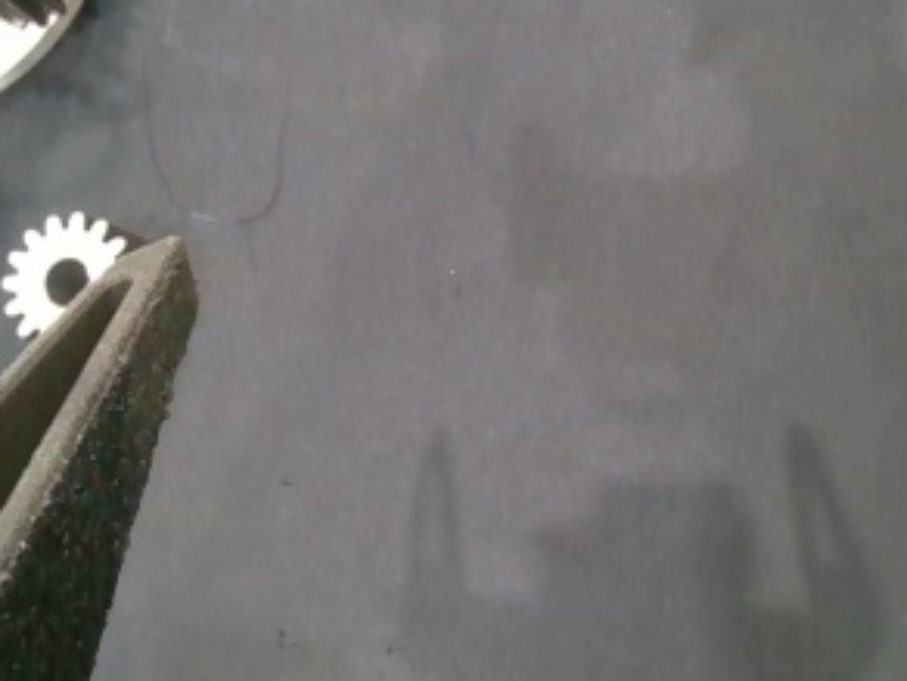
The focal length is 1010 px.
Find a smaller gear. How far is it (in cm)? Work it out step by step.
Location: (72, 250)
Opposite edges: (6, 310), (98, 222)
Size in pixels = sqrt((98 - 6)^2 + (310 - 222)^2) = 127 px
True size: about 3.8 cm
Depth = focal length * true size / size in pixels = 1010 * 3.8 / 127 = 30.2 cm
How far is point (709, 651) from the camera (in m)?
0.281
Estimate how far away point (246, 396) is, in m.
0.311
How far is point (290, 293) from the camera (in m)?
0.314
